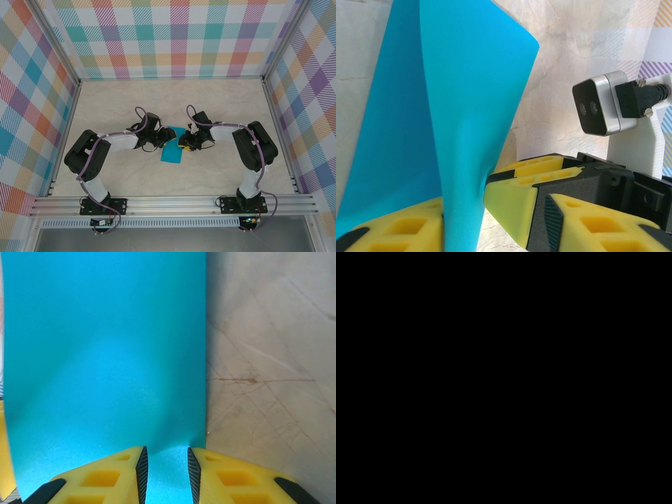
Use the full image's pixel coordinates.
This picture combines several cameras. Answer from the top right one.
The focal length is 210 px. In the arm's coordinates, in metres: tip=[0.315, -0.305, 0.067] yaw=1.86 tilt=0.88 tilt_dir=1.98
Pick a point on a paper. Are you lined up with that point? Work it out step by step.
Paper: pixel (467, 104)
Spot straight below the gripper: (456, 178)
Error right in the image ≈ 0.020 m
Error up in the image ≈ 0.036 m
Image right, in the arm's axes = (cos(yaw), sin(yaw)) = (cos(1.86), sin(1.86)) = (-0.285, 0.958)
Image up, in the arm's axes = (-sin(yaw), cos(yaw)) = (-0.958, -0.285)
Move = error right × image right + error up × image up = 0.020 × (-0.285, 0.958) + 0.036 × (-0.958, -0.285) = (-0.040, 0.009) m
New position = tip + move = (0.315, -0.305) + (-0.040, 0.009) = (0.275, -0.296) m
Length of the move = √((-0.040)² + 0.009²) = 0.041 m
Lined up (within 0.02 m)? 0.041 ≥ 0.02, so no
